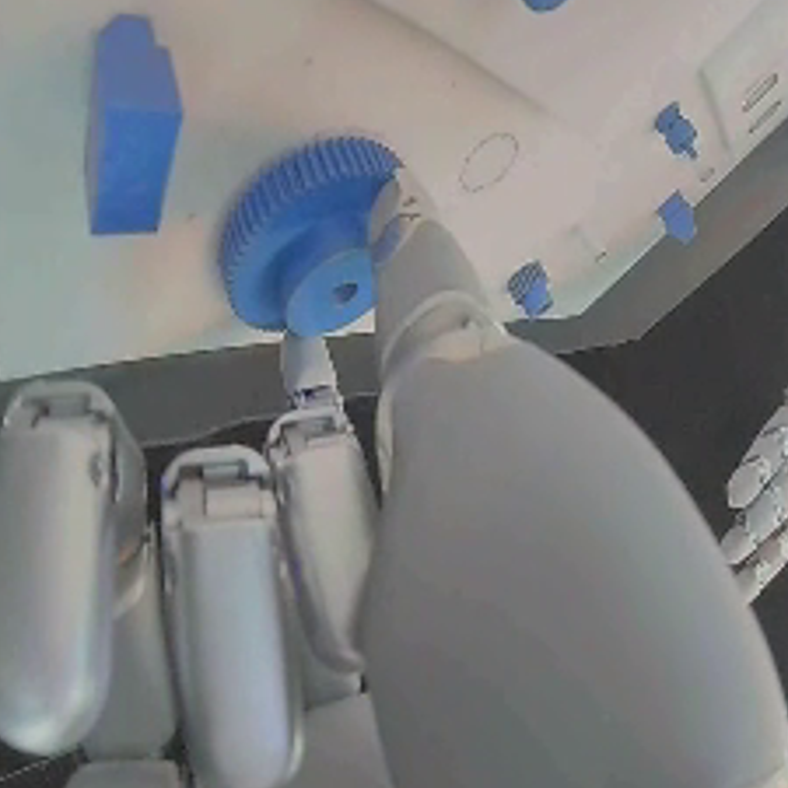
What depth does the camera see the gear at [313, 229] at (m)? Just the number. 0.119
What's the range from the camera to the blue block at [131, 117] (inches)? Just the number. 2.2
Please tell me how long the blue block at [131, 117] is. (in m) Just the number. 0.032
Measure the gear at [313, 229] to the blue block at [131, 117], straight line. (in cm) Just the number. 6.4
